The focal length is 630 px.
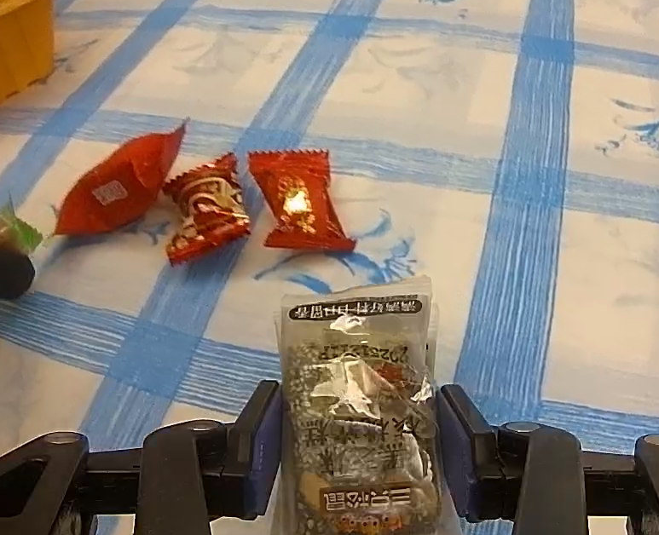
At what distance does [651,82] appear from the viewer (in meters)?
0.29

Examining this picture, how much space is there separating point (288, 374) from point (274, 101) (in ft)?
0.64

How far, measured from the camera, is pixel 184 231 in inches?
9.14

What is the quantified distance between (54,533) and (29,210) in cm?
24.0

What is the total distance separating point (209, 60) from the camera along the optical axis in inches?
13.22

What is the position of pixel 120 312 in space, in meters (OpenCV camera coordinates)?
(-0.079, 0.017, 0.232)

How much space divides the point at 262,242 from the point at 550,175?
4.75 inches

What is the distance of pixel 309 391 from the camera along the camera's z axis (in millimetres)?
138

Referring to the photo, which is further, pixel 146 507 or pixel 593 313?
pixel 593 313

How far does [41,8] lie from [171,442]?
12.19 inches

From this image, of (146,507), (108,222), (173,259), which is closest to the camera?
(146,507)

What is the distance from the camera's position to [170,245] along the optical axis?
234 mm

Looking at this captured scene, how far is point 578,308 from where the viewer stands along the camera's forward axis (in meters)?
0.21

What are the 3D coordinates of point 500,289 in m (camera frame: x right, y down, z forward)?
(0.060, 0.008, 0.219)

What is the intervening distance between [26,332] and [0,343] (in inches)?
0.49

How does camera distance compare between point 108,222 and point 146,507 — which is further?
point 108,222

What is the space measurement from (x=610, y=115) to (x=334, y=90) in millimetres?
134

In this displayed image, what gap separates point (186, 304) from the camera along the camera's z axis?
23.0 cm

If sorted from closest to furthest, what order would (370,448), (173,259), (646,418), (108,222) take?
(370,448) → (646,418) → (173,259) → (108,222)

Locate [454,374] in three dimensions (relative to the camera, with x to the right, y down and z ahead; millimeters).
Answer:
(40, 35, 201)

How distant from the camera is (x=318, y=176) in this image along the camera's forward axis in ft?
0.82

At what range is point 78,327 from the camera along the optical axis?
0.23m

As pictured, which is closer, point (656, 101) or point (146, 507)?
point (146, 507)
